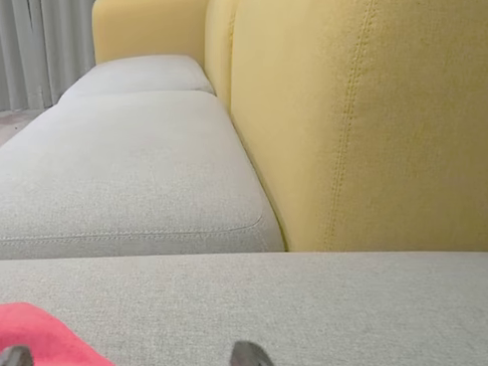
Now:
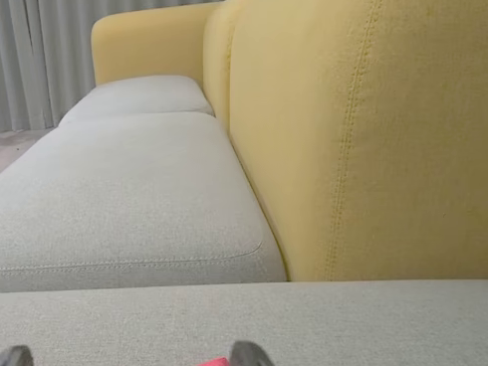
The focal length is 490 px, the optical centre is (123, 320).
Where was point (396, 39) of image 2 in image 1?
[401, 8]
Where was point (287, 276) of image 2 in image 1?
[285, 247]
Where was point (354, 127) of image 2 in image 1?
[356, 98]
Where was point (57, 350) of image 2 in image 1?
[59, 310]
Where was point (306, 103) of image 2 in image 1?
[309, 75]
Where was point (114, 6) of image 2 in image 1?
out of view
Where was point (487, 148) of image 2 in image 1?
[487, 121]
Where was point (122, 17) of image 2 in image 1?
out of view
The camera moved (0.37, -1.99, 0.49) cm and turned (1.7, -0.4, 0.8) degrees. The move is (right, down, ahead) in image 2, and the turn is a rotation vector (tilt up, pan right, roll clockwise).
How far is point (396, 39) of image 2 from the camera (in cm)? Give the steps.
In image 1: (401, 8)
Lens distortion: too large to triangulate
Depth ≈ 46.2 cm
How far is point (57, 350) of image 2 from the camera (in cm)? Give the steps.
In image 1: (59, 310)
Lens distortion: small
Without the rotation = (59, 310) rotated by (-1.7, 0.4, -0.8) degrees = (62, 325)
Disparity in y = 325 - 350 = -25 px
Pixels from centre = 325 - 320 = 5 px
Depth = (focal length × move down - pixels from centre × move ahead) / disparity = (490 × (-1.99) - 5 × 0.49) / (-25) = (-975.1 - 2.45) / (-25) = -977.55 / (-25) = 39.1 cm
